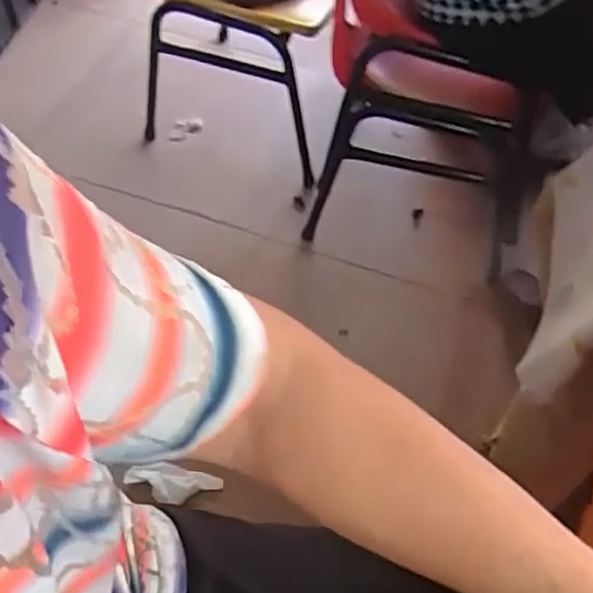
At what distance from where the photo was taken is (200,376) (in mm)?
279

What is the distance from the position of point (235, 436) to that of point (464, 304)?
0.939 metres

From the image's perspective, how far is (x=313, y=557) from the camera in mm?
481

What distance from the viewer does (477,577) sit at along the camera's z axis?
1.031 feet

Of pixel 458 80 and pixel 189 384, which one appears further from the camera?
pixel 458 80

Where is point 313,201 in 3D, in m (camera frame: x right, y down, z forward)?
(0.029, -0.158, 1.207)

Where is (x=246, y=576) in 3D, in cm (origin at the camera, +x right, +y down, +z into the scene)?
(-3.4, 18.8, 45.2)

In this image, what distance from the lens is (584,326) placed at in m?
0.517

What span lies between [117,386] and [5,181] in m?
0.083

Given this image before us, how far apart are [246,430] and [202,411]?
48 millimetres

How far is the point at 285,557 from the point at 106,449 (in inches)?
9.32

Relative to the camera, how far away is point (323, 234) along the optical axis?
1248 millimetres

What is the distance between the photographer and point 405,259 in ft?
4.014

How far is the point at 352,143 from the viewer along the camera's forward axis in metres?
1.097

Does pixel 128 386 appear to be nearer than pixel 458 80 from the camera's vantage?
Yes

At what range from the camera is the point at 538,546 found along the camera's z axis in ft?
1.017

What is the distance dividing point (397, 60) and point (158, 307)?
31.31 inches

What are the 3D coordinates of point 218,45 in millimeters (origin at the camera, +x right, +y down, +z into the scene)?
(-165, -522, 1504)

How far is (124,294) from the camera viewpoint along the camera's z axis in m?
0.246

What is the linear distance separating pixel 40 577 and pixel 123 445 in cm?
5.9
